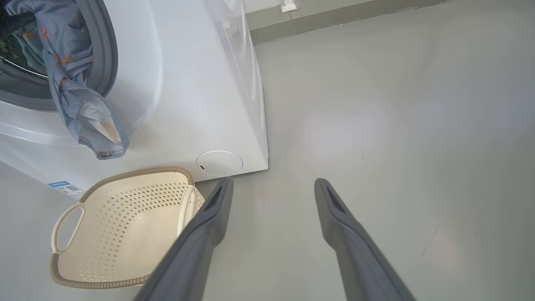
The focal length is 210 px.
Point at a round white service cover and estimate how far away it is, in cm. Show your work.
Location: (220, 163)
Edge pixels: (196, 163), (242, 163)
Size in the image = 242 - 196 = 46 px
True size: about 10.6 cm
Distance = focal length * true size / size in the image = 210 * 10.6 / 46 = 48.4 cm
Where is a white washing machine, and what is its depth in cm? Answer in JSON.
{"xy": [188, 96], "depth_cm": 32.6}
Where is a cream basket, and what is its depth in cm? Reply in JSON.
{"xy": [126, 226], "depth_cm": 50.4}
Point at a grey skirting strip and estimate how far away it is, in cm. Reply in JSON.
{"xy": [334, 19], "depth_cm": 85.1}
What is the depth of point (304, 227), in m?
0.427
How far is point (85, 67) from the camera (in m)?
0.295
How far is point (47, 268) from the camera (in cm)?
49.6
